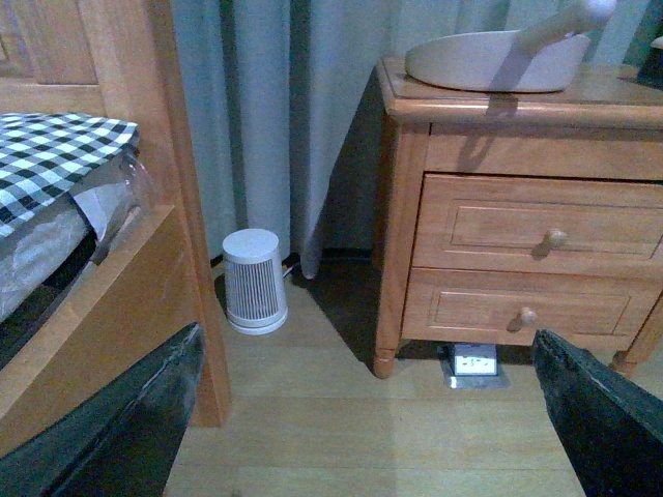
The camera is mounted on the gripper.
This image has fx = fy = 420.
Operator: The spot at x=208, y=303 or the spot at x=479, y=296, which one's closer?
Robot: The spot at x=208, y=303
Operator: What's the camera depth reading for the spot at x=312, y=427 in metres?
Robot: 0.70m
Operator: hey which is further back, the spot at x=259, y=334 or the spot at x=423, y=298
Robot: The spot at x=259, y=334
